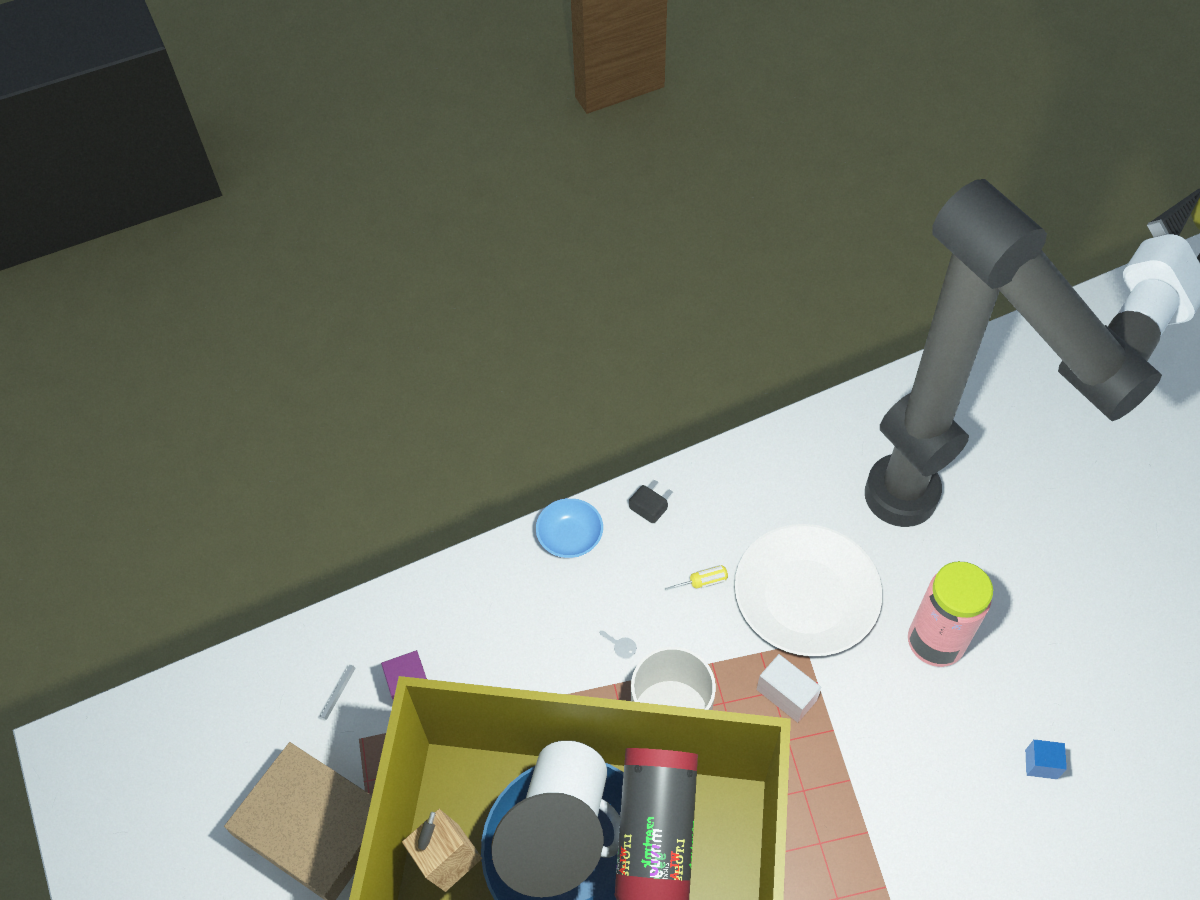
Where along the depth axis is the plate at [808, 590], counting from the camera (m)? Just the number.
1.43
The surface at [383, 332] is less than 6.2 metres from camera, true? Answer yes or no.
Yes
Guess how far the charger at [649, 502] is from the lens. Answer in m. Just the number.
1.48
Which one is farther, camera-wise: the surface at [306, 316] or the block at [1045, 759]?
surface at [306, 316]
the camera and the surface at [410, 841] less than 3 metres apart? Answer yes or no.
Yes
